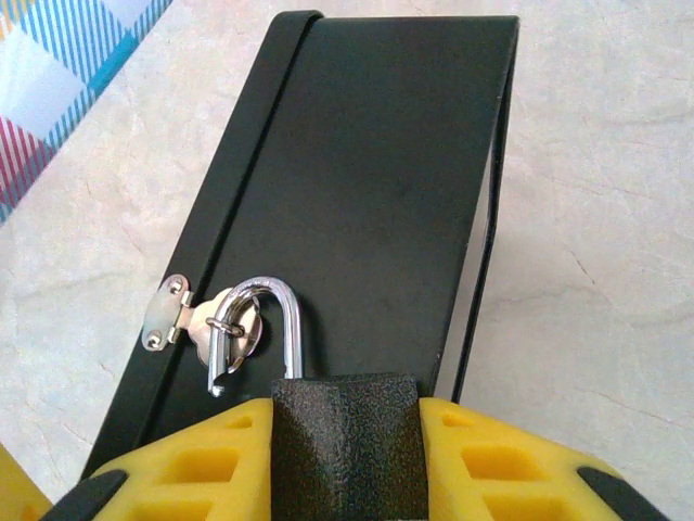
- Which one is deeper in the image, point (223, 104) or point (625, 156)?
[A] point (625, 156)
[B] point (223, 104)
- [B] point (223, 104)
- Which one is deeper in the image, point (390, 238) or point (356, 68)?
[A] point (390, 238)
[B] point (356, 68)
- [B] point (356, 68)
- Which one is deeper in the image, point (630, 138) or point (358, 429)?
[A] point (630, 138)
[B] point (358, 429)
- [A] point (630, 138)
- How much distance separates the camera from point (239, 147)?
[A] 0.05m
[B] 0.23m
[C] 0.08m
[D] 0.14m
- [D] 0.14m
- Distance of point (239, 147) relative to point (358, 429)?
[A] 0.15m
[B] 0.09m
[C] 0.04m
[D] 0.06m
- [B] 0.09m
